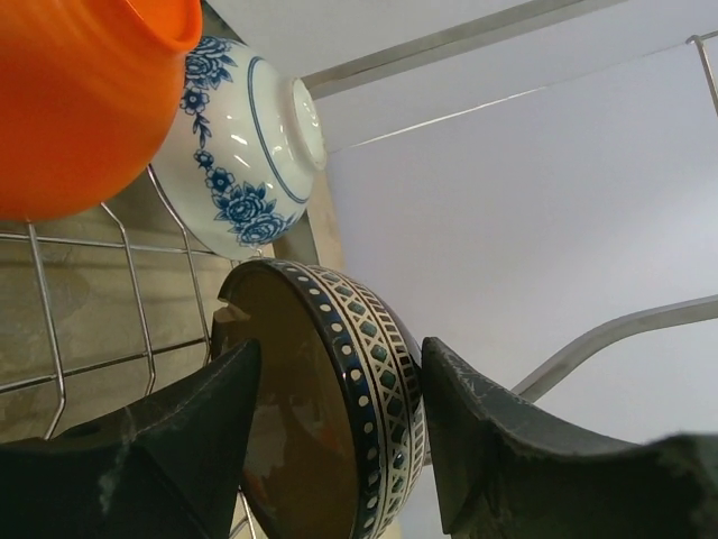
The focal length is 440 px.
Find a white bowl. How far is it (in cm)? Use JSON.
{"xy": [240, 157], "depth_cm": 19.0}
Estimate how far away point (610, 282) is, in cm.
63.2
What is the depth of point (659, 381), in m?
0.60
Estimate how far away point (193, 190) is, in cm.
18.7
